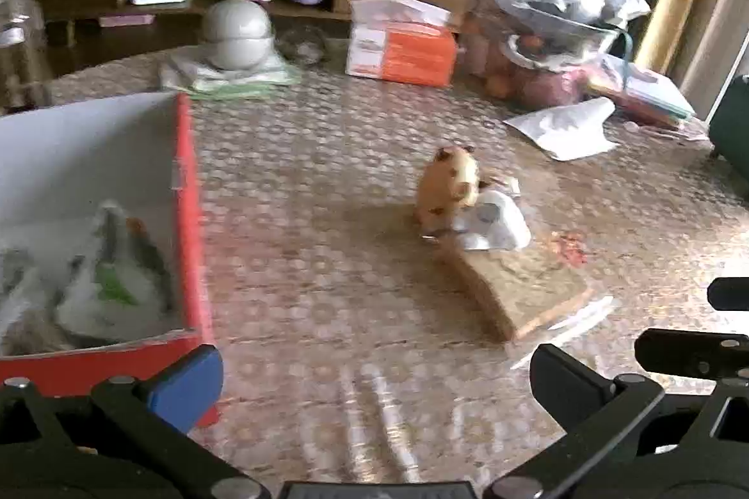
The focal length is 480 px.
- With a single light equally far from each, which of the box at x=401, y=40 or the toy would shade a bigger patch of the surface behind it?
a) the box
b) the toy
- a
- Would making a life-size cutout of the toy as large as the box at x=401, y=40 really is require scaling it down?
a) no
b) yes
- a
